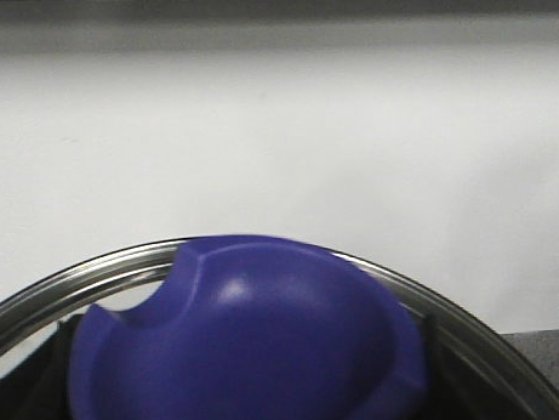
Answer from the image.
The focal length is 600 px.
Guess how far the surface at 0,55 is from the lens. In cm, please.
I'd say 35.5 cm.
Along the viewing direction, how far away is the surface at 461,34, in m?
Depth: 0.404 m.
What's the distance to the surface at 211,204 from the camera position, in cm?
It's 43.1 cm away.
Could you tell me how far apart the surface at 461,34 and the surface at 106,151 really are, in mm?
Around 250 mm.
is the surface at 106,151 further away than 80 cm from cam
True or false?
False.
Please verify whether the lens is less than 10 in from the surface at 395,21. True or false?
False.
